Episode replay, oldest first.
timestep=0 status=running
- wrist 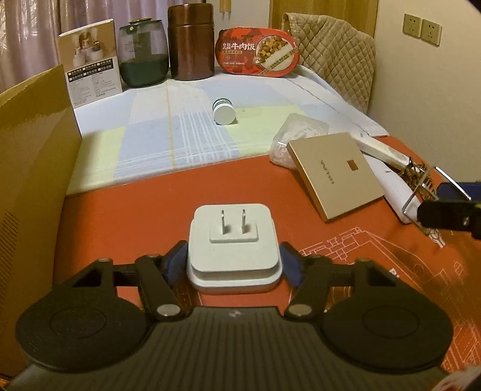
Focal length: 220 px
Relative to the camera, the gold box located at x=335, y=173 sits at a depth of 0.205 meters.
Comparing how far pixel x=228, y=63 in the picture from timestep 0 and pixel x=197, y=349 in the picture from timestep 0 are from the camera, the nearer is pixel x=197, y=349 in the picture from timestep 0.
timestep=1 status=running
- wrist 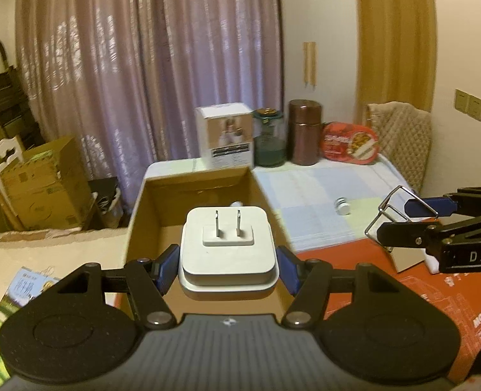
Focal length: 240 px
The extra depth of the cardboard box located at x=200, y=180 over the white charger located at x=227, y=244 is 0.334 meters.
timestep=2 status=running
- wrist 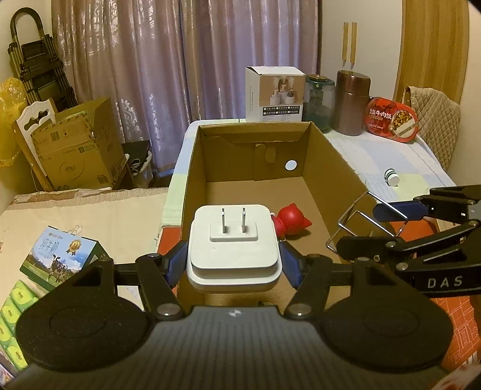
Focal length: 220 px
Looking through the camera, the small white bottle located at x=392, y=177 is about 0.427 meters away.
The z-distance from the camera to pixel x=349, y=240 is 0.149 meters.
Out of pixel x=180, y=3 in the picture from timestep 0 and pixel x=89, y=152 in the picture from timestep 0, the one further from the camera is pixel x=180, y=3 in the picture from timestep 0.
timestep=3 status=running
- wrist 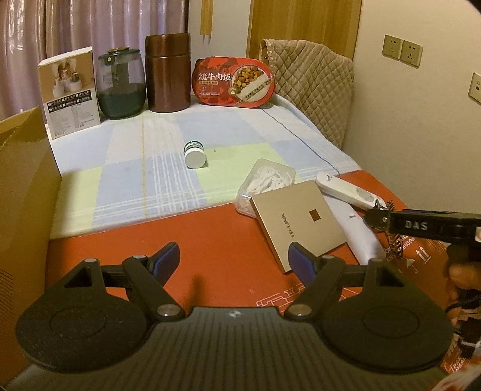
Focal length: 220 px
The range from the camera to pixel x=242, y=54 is 0.622 meters.
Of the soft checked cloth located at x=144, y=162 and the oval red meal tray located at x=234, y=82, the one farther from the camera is the oval red meal tray.
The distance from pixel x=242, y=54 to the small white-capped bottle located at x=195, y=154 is 0.496 meters.
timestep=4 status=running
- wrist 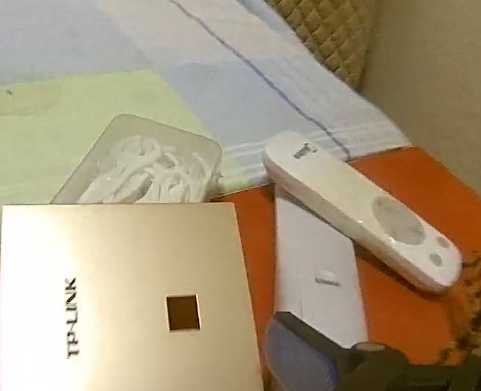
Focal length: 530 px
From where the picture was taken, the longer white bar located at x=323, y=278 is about 0.222 meters away.
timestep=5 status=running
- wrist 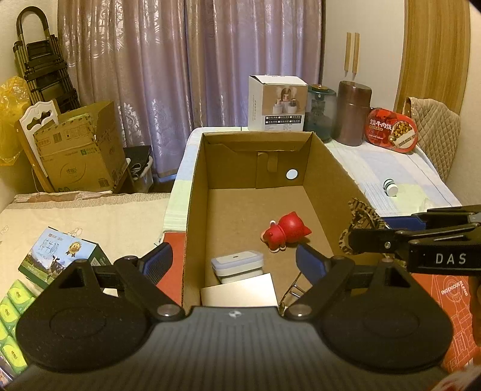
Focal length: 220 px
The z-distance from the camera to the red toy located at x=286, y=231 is 0.339 meters.
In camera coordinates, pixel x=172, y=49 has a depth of 1.222 meters.
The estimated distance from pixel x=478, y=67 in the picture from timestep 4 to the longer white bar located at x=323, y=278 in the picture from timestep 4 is 0.710 meters.
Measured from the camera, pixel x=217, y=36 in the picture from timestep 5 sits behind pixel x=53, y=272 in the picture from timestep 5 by 0.717 meters.
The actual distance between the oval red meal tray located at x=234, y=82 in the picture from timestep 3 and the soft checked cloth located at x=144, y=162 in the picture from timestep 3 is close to 0.326 meters.
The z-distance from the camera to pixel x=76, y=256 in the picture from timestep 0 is 0.153 meters.
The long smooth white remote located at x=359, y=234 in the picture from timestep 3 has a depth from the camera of 0.227 meters.
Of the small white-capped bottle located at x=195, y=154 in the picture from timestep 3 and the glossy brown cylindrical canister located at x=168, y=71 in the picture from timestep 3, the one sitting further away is the glossy brown cylindrical canister.
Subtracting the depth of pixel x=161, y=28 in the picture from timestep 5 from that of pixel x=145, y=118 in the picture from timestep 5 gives 0.417 meters.
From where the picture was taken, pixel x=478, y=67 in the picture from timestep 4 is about 0.786 meters away.
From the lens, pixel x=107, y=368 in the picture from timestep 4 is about 0.139 meters away.
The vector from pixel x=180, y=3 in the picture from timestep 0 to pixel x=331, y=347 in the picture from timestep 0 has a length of 1.538 meters.
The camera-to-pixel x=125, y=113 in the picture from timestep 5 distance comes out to 1.470 meters.
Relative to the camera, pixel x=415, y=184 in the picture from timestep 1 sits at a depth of 0.917 meters.
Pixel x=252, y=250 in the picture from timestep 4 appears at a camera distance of 0.246 meters.
